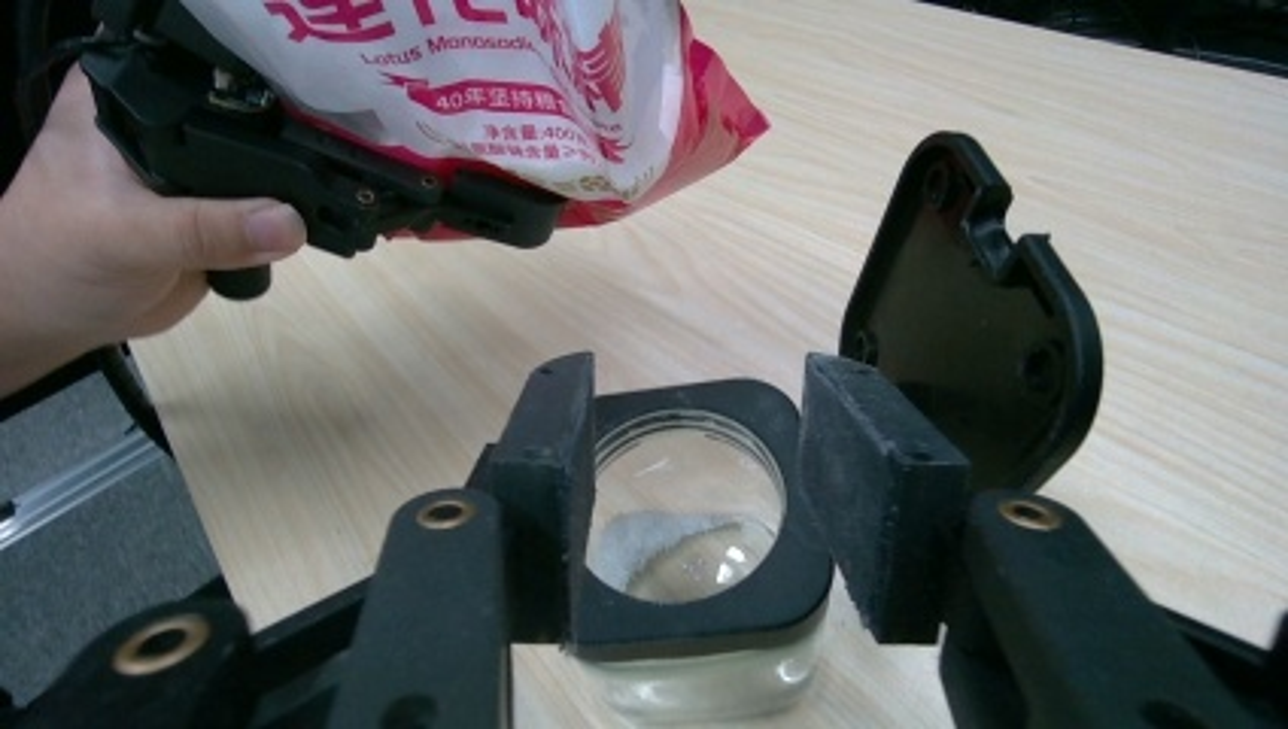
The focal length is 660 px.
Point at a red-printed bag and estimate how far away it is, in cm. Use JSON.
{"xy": [645, 129], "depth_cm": 16.9}
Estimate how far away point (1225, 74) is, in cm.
39.7
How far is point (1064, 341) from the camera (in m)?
0.095
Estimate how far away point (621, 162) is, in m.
0.174
